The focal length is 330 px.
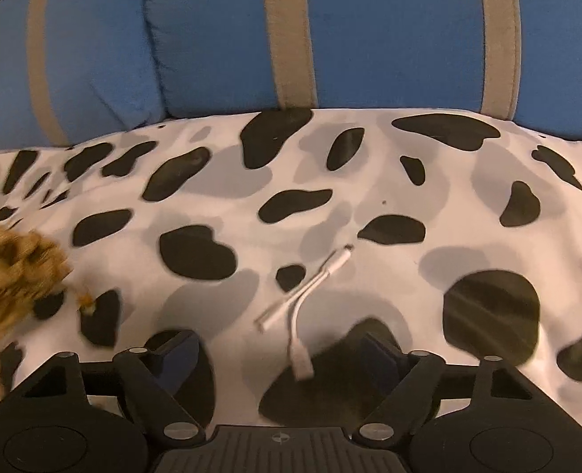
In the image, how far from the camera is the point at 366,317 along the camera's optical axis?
0.190m

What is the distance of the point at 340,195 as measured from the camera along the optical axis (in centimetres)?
27.0

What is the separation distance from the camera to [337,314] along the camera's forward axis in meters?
0.196

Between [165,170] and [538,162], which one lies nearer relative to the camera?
[538,162]

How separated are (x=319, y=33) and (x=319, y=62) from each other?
1.24 inches

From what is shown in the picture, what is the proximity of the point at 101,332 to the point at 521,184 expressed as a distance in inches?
13.25

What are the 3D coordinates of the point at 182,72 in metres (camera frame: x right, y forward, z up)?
(-0.129, 0.356, 0.201)

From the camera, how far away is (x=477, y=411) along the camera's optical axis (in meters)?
0.053

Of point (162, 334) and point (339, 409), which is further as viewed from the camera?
point (162, 334)

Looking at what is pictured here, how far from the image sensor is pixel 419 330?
176mm

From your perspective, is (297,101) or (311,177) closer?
(311,177)

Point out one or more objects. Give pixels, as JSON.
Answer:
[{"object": "white cable", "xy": [293, 322]}]

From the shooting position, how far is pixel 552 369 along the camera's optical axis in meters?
0.138

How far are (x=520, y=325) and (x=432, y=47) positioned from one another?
0.851 feet

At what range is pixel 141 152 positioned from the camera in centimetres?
35.0

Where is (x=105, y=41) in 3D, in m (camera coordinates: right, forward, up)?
(-0.240, 0.335, 0.263)

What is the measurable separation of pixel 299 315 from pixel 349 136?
0.180m

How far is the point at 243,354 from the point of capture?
18.6 cm
